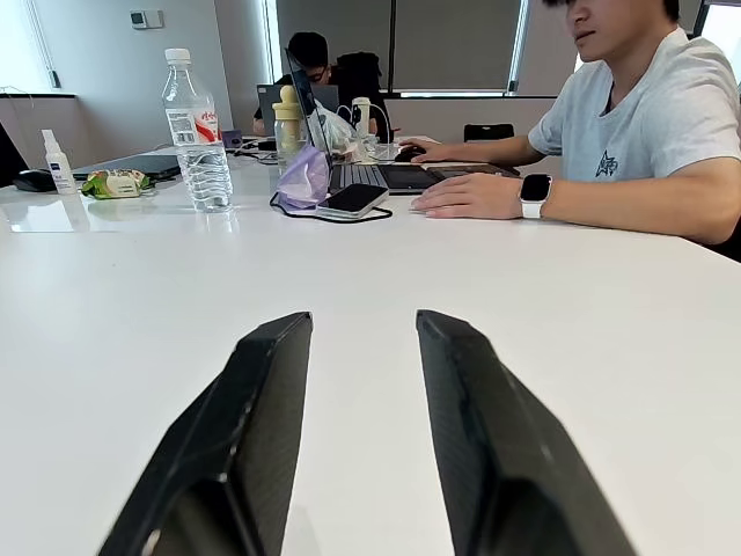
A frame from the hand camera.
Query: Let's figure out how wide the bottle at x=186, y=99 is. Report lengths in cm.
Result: about 6.5 cm
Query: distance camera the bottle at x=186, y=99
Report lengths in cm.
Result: about 50.3 cm
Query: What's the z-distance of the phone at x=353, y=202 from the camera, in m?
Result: about 0.583 m
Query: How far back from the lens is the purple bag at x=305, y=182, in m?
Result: about 0.569 m
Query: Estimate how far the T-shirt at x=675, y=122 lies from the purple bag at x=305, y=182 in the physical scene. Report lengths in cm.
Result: about 57.4 cm
